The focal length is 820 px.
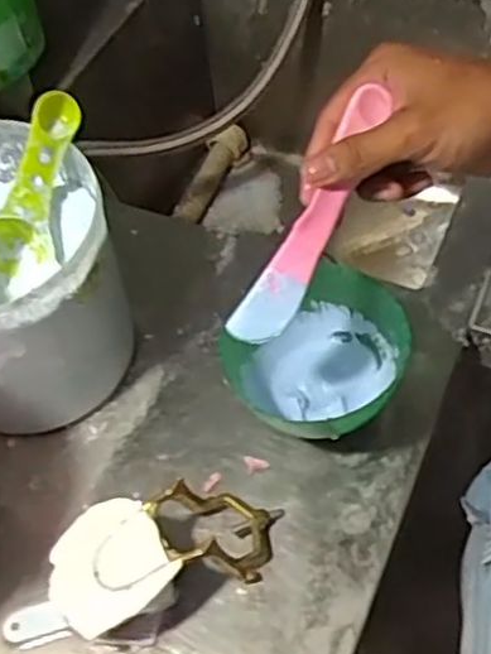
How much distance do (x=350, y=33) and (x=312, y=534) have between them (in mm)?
617

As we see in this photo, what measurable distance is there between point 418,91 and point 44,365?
0.287m

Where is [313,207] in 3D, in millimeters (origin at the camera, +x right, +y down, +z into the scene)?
(39, -67, 461)

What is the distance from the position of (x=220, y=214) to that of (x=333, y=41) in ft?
0.894

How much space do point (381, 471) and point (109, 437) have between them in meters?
0.193

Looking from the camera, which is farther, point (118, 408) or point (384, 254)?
point (384, 254)

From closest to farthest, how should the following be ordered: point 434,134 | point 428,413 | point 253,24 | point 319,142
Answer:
point 434,134, point 319,142, point 428,413, point 253,24

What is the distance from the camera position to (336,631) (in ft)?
1.610

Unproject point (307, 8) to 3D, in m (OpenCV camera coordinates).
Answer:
(0.069, -0.351, 0.903)

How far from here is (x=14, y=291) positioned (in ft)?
1.852

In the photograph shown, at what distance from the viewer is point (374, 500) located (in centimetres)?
53.6

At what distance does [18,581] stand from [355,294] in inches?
11.40

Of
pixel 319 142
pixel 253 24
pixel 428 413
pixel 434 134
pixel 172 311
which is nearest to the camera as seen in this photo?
pixel 434 134

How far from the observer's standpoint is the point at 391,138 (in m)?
0.431

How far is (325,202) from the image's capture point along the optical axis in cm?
46.2

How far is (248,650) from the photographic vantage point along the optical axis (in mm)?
490

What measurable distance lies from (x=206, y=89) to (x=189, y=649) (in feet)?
2.494

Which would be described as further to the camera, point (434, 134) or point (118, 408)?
point (118, 408)

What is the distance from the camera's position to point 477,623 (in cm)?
53.4

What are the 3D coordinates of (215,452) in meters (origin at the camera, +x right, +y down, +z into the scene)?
(-0.021, 0.088, 0.572)

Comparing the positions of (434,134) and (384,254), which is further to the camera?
(384,254)

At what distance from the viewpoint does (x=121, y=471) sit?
0.570m

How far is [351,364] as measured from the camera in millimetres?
569
